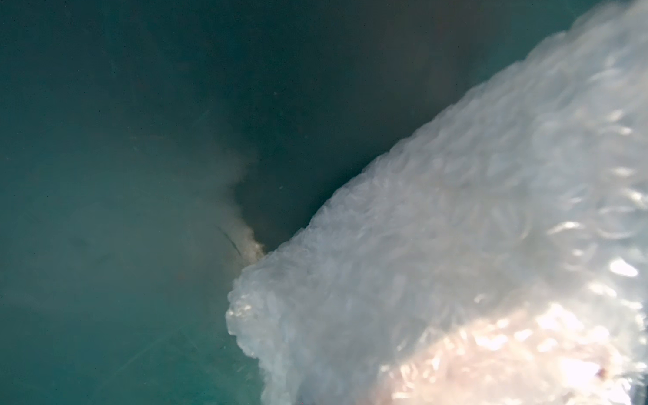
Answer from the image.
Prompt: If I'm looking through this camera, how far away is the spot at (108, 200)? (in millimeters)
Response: Approximately 124 millimeters.

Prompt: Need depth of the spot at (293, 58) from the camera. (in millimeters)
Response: Approximately 107 millimeters.

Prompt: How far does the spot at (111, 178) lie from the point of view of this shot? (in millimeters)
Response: Approximately 120 millimeters.

